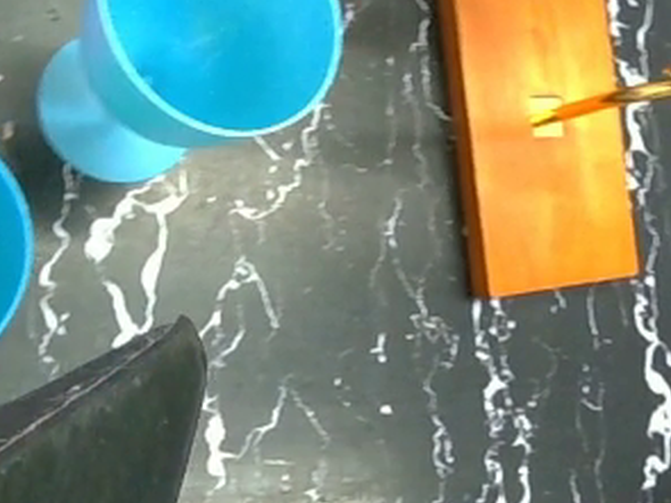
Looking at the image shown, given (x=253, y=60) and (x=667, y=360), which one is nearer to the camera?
(x=253, y=60)

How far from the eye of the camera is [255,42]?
357 mm

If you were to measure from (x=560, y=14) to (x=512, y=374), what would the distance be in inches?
8.96

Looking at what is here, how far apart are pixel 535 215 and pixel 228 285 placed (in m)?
0.188

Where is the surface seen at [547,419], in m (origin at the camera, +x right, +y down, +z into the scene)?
(0.132, 0.105, 0.548)

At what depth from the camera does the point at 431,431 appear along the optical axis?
0.513 meters

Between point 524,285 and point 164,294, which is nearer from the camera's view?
point 164,294

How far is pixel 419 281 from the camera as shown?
20.30 inches

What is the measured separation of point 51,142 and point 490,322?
262 millimetres

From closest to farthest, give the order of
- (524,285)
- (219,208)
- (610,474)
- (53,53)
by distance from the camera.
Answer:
(53,53) → (219,208) → (524,285) → (610,474)

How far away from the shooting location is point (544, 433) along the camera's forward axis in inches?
21.51

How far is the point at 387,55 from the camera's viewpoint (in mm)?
516

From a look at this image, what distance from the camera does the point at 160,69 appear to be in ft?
1.279

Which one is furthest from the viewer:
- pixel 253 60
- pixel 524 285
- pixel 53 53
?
pixel 524 285

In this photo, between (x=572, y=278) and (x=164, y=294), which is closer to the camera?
(x=164, y=294)

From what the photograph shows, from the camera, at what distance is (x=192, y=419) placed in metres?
0.151

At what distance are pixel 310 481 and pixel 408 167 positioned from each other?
0.597 feet

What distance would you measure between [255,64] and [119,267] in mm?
139

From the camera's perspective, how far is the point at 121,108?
321 mm

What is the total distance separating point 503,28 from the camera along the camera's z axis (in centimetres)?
52.7

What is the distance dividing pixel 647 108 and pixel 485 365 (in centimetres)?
22.4

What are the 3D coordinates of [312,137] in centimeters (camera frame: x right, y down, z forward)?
(-1.1, -6.2, 49.3)

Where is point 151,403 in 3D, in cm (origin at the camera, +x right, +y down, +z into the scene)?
(-2.5, 2.1, 13.2)
